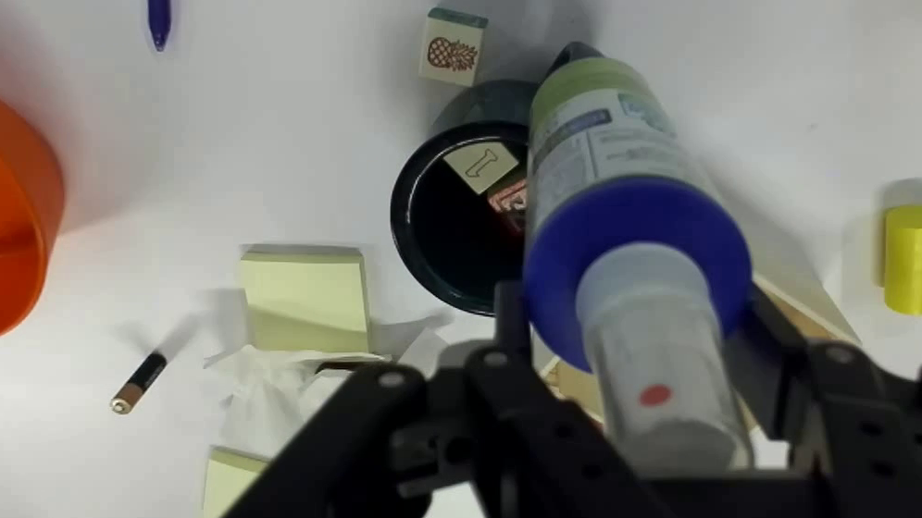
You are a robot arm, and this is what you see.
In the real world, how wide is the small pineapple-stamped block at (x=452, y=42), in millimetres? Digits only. 30
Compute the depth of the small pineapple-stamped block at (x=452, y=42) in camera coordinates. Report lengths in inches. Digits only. 13.5
